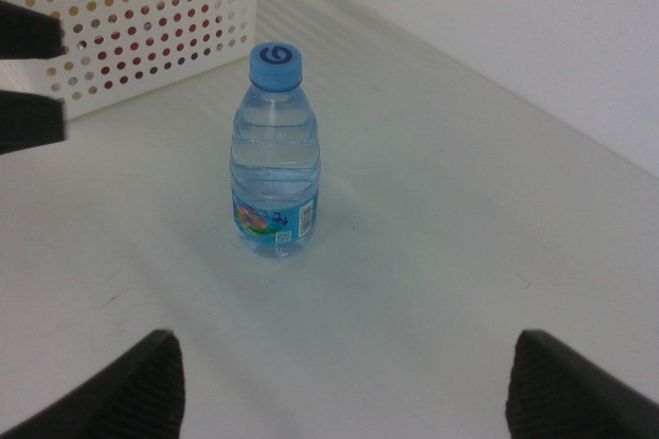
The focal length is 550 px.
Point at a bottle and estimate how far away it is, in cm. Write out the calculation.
Location: (276, 157)
Opposite edges: (231, 148), (319, 148)
Apparent size = 319 - 231 = 88 px
Actual size ~ 5.8 cm
Depth = focal length * actual size / apparent size = 550 * 5.8 / 88 = 36.2 cm
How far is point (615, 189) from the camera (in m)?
0.527
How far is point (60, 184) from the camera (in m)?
0.483
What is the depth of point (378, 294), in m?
0.428
